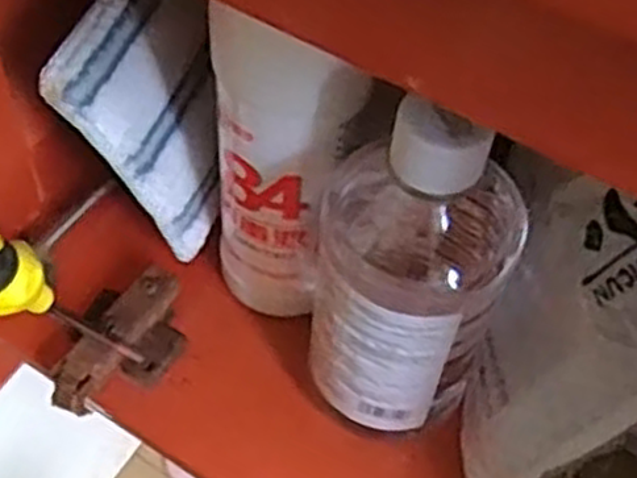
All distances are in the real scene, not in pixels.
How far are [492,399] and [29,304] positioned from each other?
18.7 centimetres

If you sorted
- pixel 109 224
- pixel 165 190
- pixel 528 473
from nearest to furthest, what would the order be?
pixel 528 473
pixel 165 190
pixel 109 224

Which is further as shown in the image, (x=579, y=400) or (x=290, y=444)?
(x=290, y=444)

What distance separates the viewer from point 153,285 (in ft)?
1.416

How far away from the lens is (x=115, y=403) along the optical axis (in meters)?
0.415

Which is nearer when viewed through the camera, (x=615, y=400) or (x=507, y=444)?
(x=615, y=400)

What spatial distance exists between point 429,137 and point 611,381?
12.1 centimetres

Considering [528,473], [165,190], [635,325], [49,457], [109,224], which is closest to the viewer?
[635,325]

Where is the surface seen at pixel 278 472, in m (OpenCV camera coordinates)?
(-0.018, 0.104, 0.407)

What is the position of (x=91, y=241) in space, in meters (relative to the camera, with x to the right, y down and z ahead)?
(-0.116, 0.001, 0.467)

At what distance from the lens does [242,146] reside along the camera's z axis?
1.180 ft

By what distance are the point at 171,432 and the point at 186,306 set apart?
2.56 inches

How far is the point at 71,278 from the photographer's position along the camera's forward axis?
0.454 meters

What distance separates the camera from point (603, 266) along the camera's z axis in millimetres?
332

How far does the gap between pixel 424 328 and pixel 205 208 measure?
5.86 inches

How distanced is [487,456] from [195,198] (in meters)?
0.172

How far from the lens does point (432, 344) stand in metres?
0.330

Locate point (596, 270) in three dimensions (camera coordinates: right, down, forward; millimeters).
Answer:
(98, 11, 333)

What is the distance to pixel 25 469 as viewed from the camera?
2.186 feet

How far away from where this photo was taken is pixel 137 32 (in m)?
0.400

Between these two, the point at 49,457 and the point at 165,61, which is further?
the point at 49,457

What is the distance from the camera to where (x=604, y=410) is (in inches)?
13.36

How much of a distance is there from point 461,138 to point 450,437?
0.181 m
